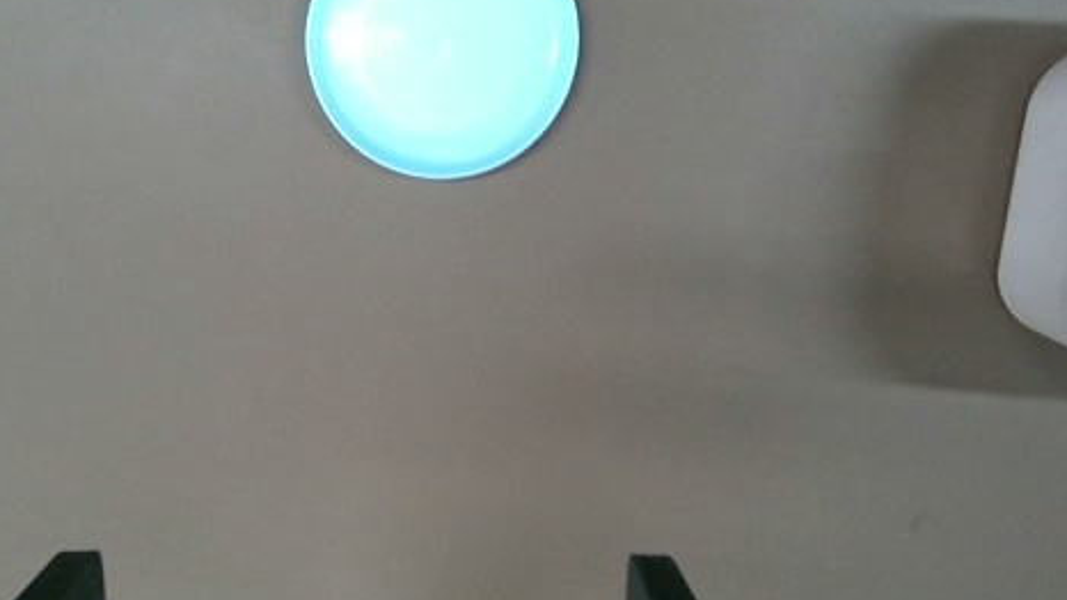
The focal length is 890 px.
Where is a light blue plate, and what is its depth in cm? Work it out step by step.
Position in the image: (443, 12)
Edge pixels: (307, 38), (578, 38)
Size in the image = 578 - 307 = 271 px
Physical size ≈ 18.5 cm
Distance = focal length * physical size / size in the image = 890 * 18.5 / 271 = 60.8 cm
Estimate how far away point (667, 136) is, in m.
0.621
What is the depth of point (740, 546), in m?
0.667
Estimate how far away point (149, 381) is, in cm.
67.3
